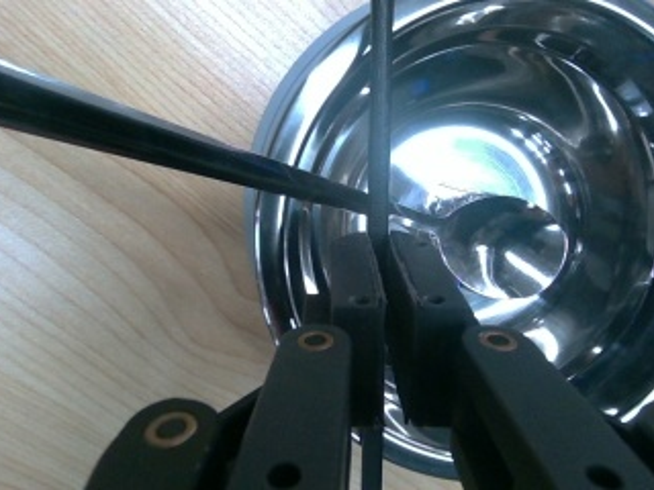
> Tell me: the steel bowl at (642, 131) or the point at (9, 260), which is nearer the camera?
the steel bowl at (642, 131)
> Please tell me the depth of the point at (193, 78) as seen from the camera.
around 15.1 centimeters
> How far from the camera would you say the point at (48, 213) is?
around 15.4 centimeters
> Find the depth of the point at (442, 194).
around 15.1 centimeters
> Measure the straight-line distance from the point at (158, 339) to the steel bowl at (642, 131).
around 17.3 centimeters
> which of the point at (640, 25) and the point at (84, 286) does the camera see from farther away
the point at (84, 286)
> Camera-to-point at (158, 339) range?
around 16.3 centimeters
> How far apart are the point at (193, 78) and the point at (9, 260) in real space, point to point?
around 8.9 centimeters
